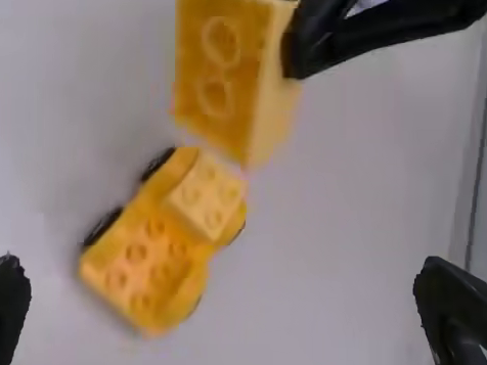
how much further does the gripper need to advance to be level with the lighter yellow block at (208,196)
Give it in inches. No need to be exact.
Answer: Around 4in to go.
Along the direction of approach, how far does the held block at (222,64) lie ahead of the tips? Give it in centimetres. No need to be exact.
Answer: 3cm or so.
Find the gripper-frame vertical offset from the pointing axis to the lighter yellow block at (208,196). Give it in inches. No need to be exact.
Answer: The gripper should go 2in down.
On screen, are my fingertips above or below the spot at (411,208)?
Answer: The fingertips appear below the spot at (411,208) in the photo.
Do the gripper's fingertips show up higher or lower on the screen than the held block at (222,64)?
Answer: In the shot, the gripper's fingertips appear lower than the held block at (222,64).
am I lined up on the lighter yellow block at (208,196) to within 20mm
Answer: No
